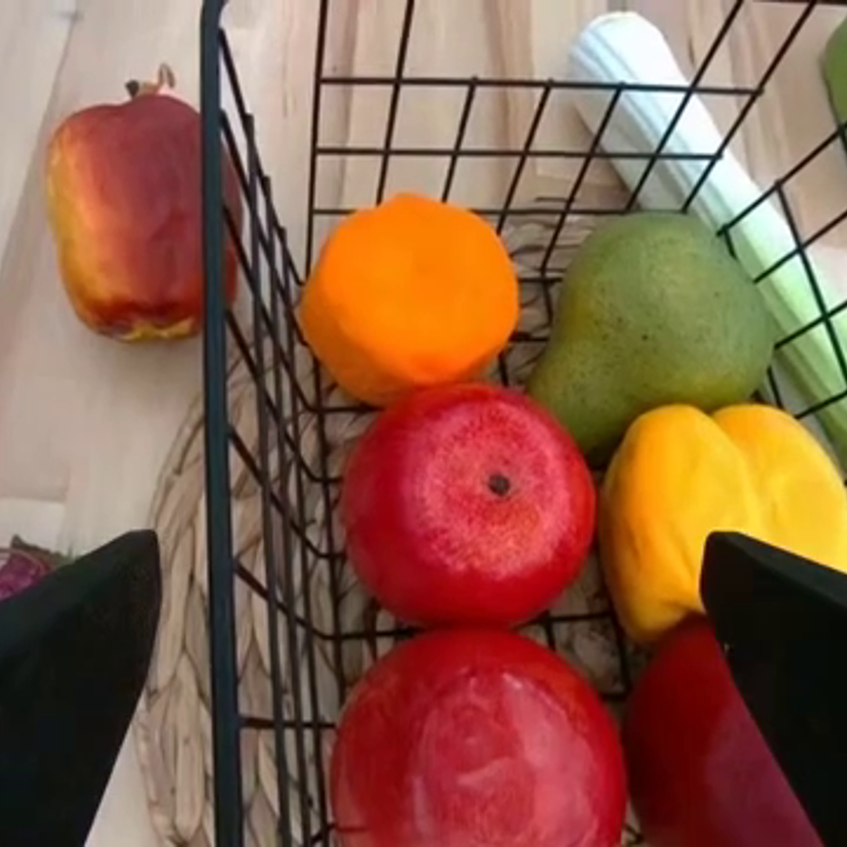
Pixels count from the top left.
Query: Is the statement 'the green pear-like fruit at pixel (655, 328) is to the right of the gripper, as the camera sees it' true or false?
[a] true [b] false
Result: [a] true
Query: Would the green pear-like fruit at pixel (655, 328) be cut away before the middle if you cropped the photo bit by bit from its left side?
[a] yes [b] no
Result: [b] no
